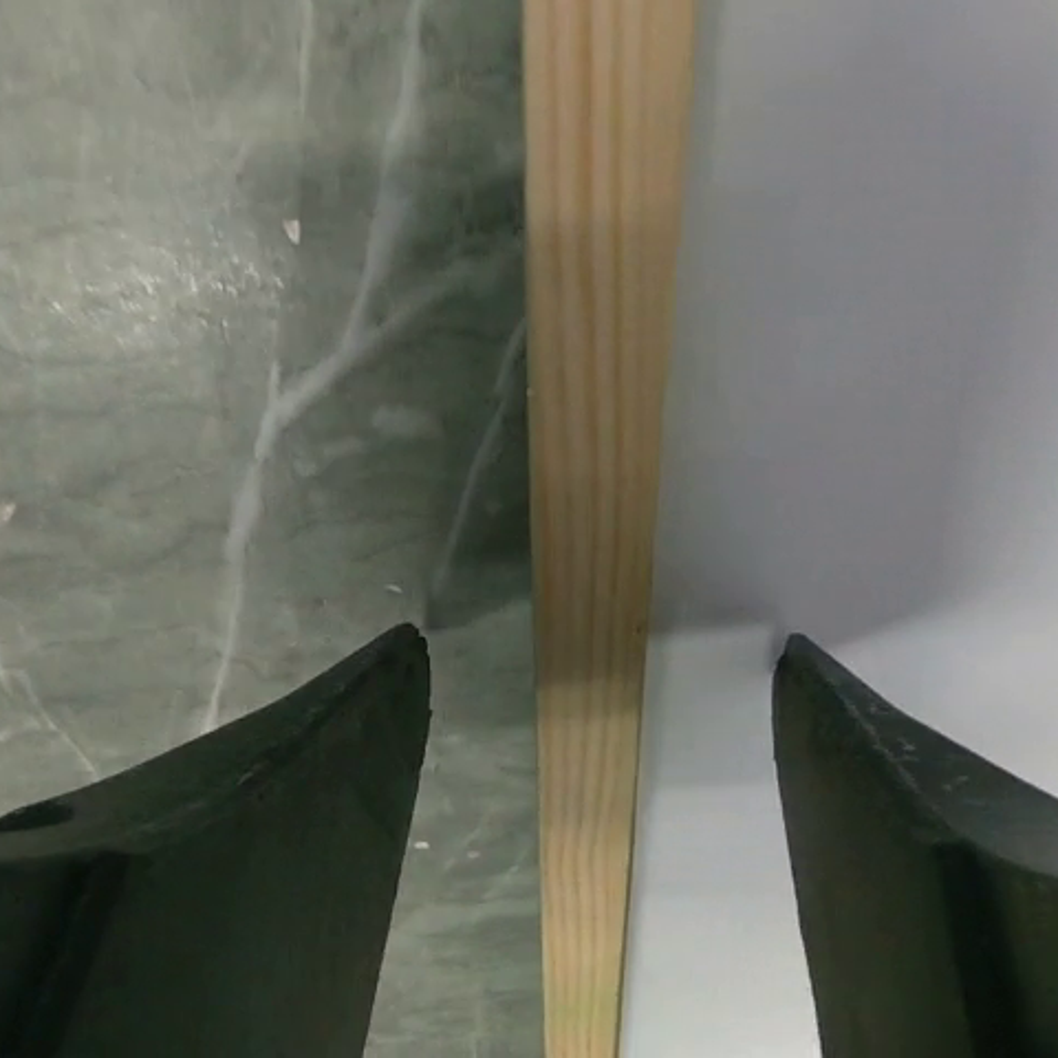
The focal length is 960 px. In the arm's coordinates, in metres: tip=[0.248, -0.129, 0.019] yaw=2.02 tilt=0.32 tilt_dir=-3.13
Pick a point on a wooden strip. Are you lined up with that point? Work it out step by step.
Wooden strip: pixel (605, 45)
Going straight down, the gripper lands at: (600, 646)
Error right in the picture ≈ 0.002 m
Error up in the picture ≈ 0.085 m
Picture right, in the arm's axes = (cos(yaw), sin(yaw)) = (cos(2.02), sin(2.02)) = (-0.434, 0.901)
Picture up, in the arm's axes = (-sin(yaw), cos(yaw)) = (-0.901, -0.434)
Move = error right * picture right + error up * picture up = 0.002 * (-0.434, 0.901) + 0.085 * (-0.901, -0.434) = (-0.077, -0.035) m
New position = tip + move = (0.248, -0.129) + (-0.077, -0.035) = (0.171, -0.164) m
Distance to move = sqrt((-0.077)^2 + (-0.035)^2) = 0.085 m
Lined up (within 0.02 m)? 0.085 >= 0.02, so no
